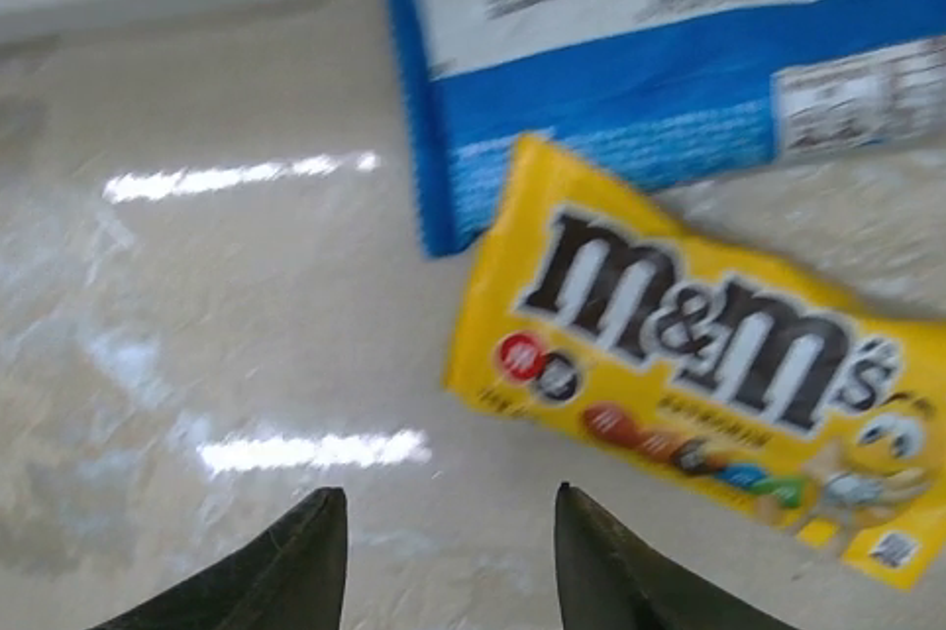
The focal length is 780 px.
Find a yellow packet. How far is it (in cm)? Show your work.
Position in the image: (668, 346)
Endpoints: (697, 489), (787, 263)
Size in pixels = √((787 − 697)² + (489 − 263)²) = 243 px
True size ≈ 5.5 cm
Depth = focal length × true size / size in pixels = 780 × 5.5 / 243 = 17.7 cm
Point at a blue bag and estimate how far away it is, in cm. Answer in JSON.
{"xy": [682, 55], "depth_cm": 15.0}
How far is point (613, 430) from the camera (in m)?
0.18
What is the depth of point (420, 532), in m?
0.22
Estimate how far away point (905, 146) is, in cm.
16.8
